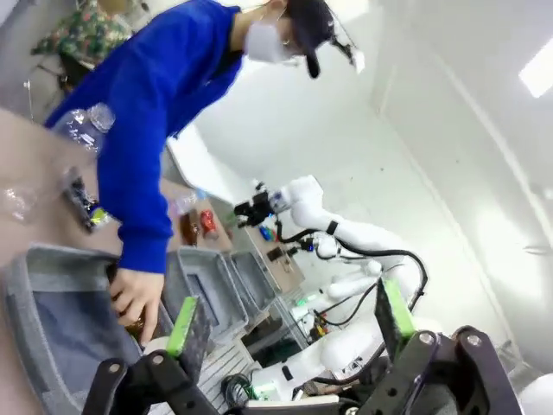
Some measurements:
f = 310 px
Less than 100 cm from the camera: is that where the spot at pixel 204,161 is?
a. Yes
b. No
b
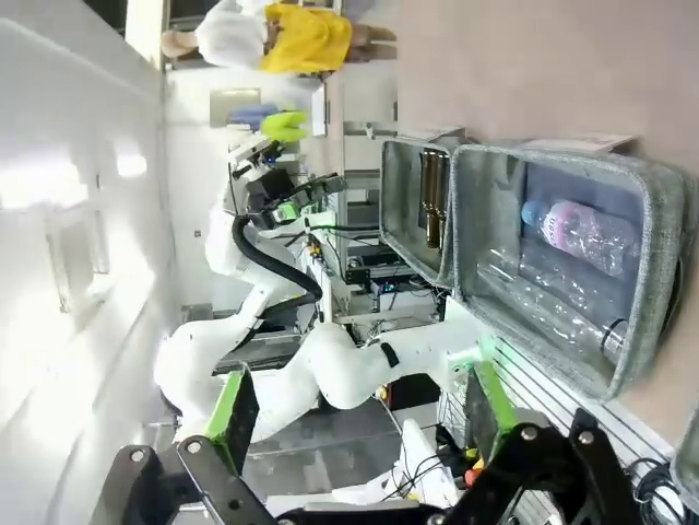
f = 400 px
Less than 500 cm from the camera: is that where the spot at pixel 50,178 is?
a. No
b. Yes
b
